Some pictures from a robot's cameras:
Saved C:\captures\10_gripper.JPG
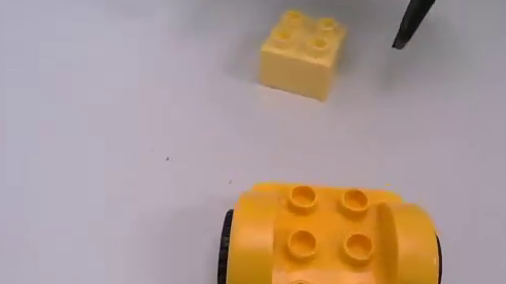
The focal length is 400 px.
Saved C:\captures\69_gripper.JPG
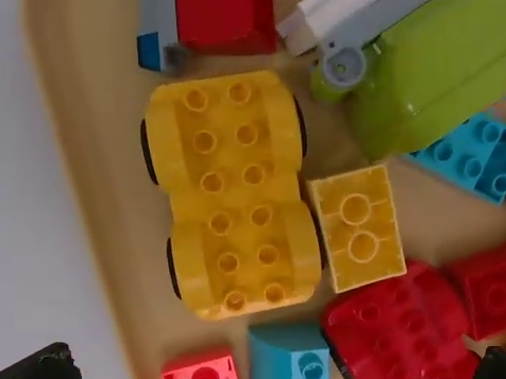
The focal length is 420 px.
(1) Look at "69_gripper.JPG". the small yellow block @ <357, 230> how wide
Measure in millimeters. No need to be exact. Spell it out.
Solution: Thirty-one millimetres
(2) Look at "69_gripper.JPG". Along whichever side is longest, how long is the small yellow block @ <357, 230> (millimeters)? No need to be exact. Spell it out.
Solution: Forty-seven millimetres
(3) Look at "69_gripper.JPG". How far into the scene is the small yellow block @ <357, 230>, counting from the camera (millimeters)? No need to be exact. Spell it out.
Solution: One hundred seventy millimetres
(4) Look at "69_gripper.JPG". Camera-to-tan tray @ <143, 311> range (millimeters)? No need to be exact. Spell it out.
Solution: One hundred eighty-six millimetres
